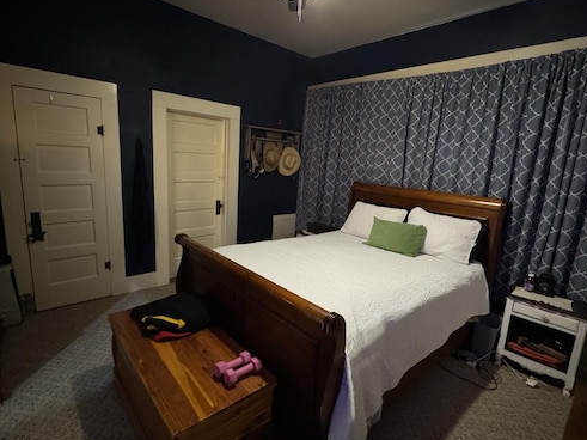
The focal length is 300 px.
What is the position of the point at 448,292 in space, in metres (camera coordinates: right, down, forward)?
(0.96, 0.44, 1.87)

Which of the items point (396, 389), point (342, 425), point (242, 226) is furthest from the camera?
point (242, 226)

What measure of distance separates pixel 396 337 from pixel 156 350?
3.81 ft

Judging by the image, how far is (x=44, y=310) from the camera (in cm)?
267

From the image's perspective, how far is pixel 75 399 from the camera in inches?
70.0

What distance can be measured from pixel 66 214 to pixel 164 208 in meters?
0.81

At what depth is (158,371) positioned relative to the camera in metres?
1.34

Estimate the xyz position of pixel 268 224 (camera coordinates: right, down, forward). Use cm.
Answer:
(-33, 5, 406)

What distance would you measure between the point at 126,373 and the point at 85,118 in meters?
2.10

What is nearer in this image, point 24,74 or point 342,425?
point 342,425

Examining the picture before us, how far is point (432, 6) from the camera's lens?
249 cm

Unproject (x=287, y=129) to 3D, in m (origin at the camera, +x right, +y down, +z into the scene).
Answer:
(-0.08, -1.18, 3.94)

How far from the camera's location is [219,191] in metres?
3.63

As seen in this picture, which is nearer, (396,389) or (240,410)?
(240,410)

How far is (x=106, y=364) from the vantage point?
2.10 meters

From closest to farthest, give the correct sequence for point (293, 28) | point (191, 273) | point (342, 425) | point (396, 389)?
point (342, 425)
point (396, 389)
point (191, 273)
point (293, 28)

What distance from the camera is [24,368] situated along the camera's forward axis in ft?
6.55

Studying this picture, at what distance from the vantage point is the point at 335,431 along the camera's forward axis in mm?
1228

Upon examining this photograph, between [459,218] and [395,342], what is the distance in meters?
1.54

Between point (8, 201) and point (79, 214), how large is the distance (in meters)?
0.46

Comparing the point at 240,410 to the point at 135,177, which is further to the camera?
the point at 135,177

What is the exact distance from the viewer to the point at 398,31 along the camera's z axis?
3.00 metres

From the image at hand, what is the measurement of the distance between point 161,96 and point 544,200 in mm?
3364
